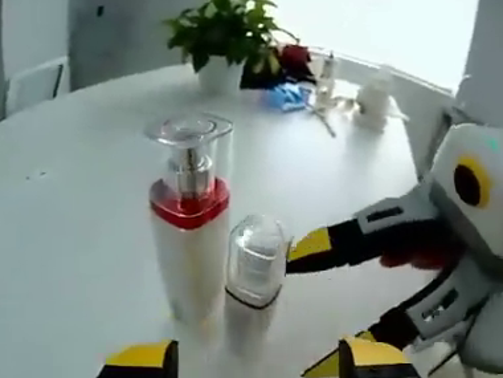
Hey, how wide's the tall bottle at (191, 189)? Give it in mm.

Around 42 millimeters

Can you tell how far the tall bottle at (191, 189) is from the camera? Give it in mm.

Around 137 millimeters

